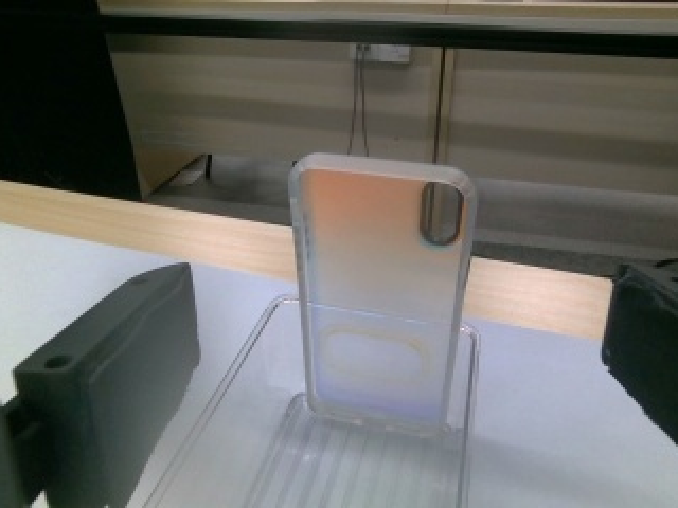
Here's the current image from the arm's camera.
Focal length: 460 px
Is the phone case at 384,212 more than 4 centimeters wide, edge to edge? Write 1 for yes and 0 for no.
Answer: 1
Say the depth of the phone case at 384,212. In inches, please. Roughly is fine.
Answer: Roughly 7 inches.
